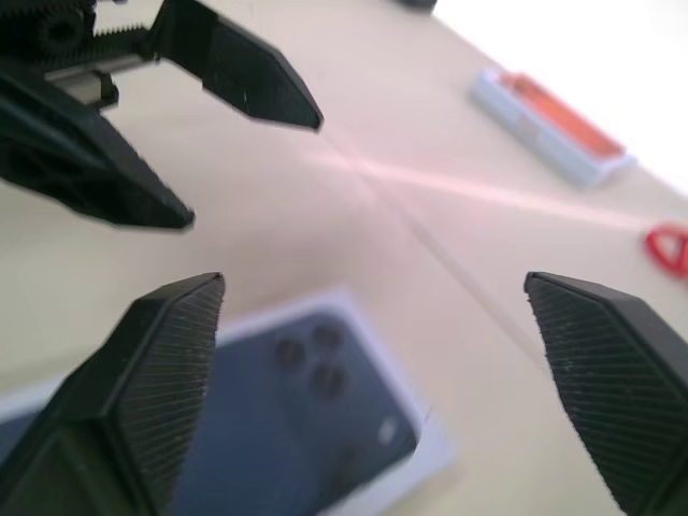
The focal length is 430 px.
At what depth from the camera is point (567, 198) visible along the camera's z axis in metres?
0.418

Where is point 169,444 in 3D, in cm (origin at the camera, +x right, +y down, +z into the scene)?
(-2.7, 3.0, 6.8)

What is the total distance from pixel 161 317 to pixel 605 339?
0.075 metres

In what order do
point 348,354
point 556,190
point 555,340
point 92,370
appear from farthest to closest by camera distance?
point 556,190 > point 348,354 > point 555,340 > point 92,370

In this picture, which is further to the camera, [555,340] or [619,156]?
[619,156]

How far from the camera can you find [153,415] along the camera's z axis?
0.064 meters

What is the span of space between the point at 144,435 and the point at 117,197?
6.0cm

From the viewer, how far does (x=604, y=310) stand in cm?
7.3

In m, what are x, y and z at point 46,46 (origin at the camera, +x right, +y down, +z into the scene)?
(-0.083, -0.060, 0.119)

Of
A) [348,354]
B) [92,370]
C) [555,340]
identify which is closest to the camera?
[92,370]

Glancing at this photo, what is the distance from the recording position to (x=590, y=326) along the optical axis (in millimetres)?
76

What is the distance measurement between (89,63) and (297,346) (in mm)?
132

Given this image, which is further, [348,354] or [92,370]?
[348,354]

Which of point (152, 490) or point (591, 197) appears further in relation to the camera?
point (591, 197)

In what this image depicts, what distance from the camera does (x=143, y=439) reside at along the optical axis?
0.200 feet

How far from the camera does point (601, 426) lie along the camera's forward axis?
7.2 cm

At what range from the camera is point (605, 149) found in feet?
1.484

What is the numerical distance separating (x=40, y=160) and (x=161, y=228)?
30mm

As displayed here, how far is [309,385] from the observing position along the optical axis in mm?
180

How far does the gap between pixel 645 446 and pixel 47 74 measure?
0.164 m

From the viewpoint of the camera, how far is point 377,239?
11.78 inches

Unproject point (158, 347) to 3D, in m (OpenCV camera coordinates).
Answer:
(-0.028, 0.014, 0.067)
